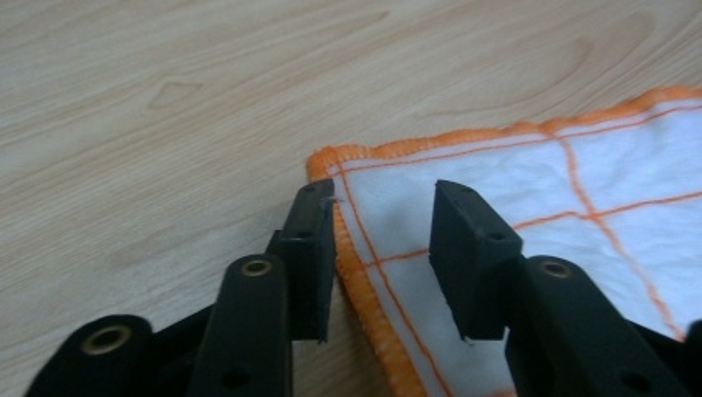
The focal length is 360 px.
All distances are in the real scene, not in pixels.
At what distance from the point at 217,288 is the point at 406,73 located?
0.112m

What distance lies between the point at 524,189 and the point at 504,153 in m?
0.016

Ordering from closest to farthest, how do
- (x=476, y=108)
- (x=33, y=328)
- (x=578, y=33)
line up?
(x=33, y=328)
(x=476, y=108)
(x=578, y=33)

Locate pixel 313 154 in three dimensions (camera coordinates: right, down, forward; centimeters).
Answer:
(-1.4, -1.6, 13.3)

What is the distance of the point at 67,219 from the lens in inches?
4.65

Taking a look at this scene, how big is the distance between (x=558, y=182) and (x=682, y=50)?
0.107 m

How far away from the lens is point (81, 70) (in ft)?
0.482

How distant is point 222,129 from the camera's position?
0.449 feet

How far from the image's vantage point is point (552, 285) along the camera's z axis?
0.212 feet

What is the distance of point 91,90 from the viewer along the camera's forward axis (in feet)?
0.467

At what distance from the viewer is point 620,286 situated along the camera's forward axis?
114mm

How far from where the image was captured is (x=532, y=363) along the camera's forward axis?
0.063 m

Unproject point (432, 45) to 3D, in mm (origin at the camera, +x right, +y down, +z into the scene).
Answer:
(37, -69, 162)

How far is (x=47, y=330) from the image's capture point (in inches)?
4.07

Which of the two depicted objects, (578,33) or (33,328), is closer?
(33,328)

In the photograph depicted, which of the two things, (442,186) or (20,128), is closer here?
(442,186)

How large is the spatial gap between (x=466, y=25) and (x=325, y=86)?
3.02 inches

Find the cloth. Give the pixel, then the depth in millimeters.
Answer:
(528, 174), 133 millimeters
